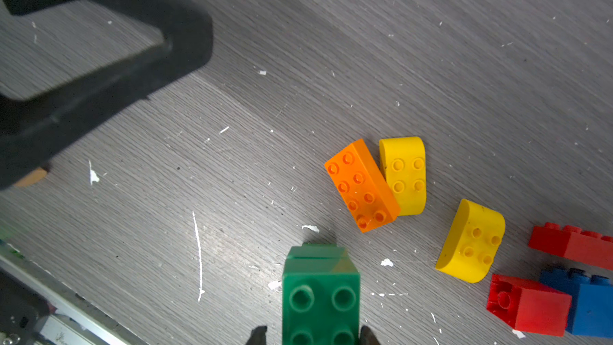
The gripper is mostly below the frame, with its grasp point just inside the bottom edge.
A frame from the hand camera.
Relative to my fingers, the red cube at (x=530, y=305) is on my right.
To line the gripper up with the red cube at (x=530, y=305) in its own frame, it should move 16.4 centimetres to the right and 5.5 centimetres down.
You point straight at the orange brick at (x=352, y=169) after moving 2.6 centimetres to the right and 3.3 centimetres up.
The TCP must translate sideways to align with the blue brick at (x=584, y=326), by 20.5 centimetres to the right.
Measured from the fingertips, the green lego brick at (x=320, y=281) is 2.4 centimetres away.
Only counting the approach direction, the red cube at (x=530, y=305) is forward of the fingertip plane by 6.5 centimetres.
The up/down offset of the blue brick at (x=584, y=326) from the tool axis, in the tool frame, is 6.7 centimetres down.
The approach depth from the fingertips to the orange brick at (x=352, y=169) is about 10.8 centimetres.
